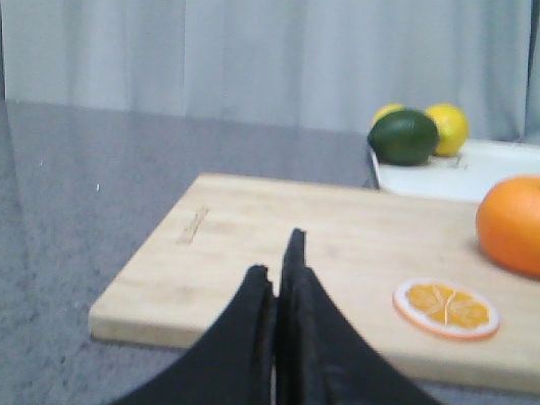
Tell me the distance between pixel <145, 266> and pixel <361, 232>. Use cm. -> Roughly 16.5 cm.
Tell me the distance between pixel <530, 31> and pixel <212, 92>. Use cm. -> Roughly 47.5 cm.
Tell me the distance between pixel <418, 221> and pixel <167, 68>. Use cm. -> Roughly 52.0 cm.
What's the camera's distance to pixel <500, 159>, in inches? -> The depth is 26.9 in.
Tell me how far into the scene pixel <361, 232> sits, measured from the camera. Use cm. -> Estimated at 38.6 cm.
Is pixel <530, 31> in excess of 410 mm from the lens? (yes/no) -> yes
